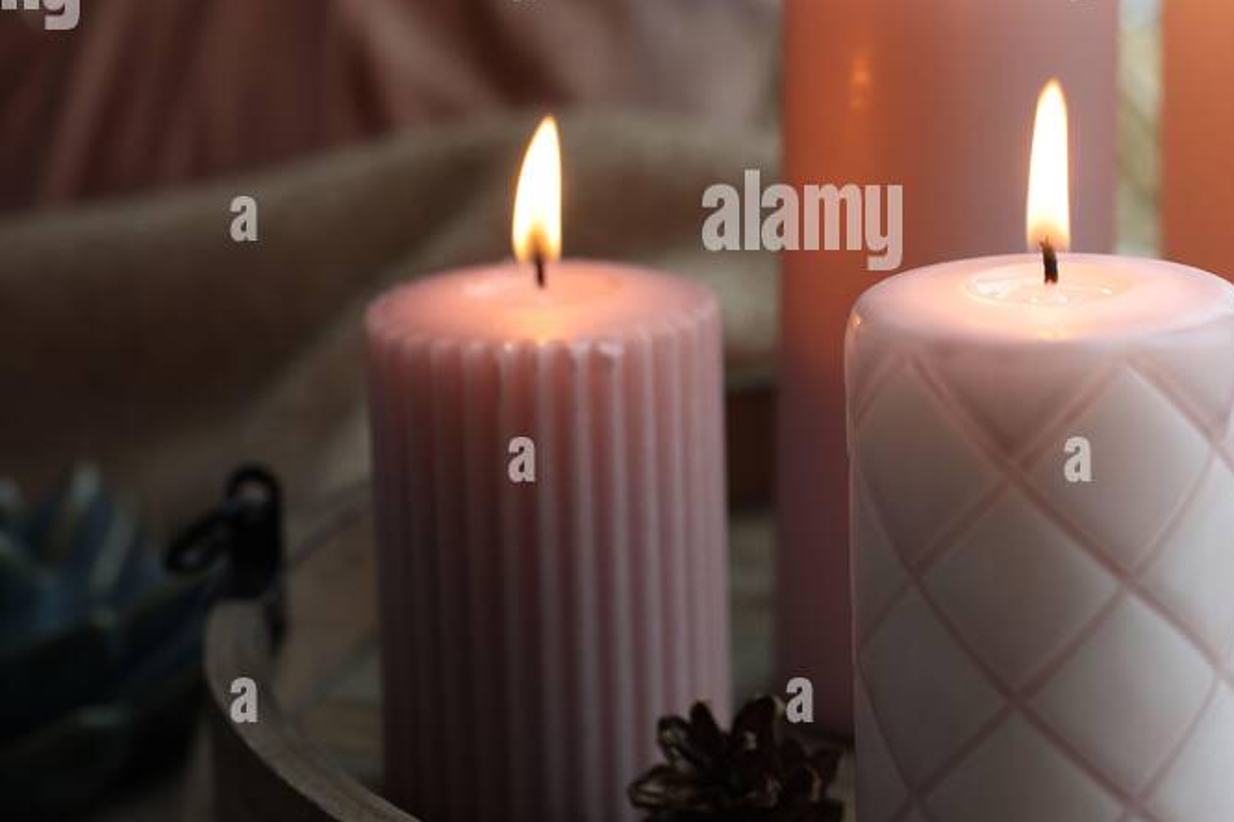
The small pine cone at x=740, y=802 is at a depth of 613 mm.
